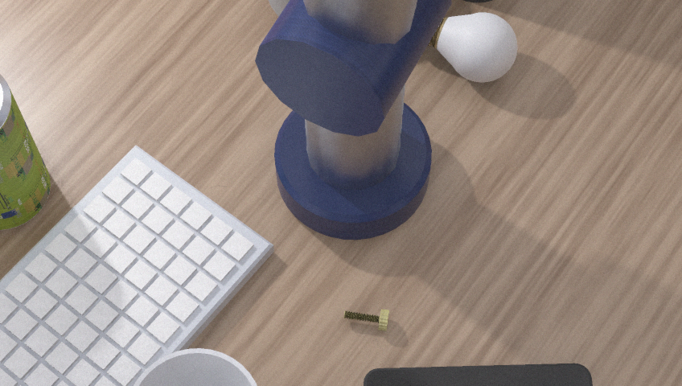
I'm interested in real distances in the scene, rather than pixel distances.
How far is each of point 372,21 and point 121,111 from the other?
309mm

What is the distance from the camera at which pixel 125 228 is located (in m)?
0.816

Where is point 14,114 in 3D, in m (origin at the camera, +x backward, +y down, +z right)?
(-0.752, -0.050, -0.209)

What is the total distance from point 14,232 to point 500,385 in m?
0.356

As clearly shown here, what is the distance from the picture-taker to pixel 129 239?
0.812 meters

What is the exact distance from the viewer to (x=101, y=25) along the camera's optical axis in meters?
0.917

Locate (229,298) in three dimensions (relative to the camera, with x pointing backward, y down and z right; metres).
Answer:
(-0.804, 0.072, -0.076)

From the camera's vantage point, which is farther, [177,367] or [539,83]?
[539,83]

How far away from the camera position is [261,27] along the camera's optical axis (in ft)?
3.005

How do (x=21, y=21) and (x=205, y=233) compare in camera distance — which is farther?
(x=21, y=21)

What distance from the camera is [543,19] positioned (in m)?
0.919

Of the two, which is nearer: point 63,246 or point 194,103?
point 63,246

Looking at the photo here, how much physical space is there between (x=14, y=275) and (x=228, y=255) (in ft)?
0.480

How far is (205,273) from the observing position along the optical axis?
2.637 ft

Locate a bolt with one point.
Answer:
(371, 318)

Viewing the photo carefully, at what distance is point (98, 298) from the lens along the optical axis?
79.4cm

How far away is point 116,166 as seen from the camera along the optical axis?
84.3 cm

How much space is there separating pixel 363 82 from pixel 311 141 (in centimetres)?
13.8
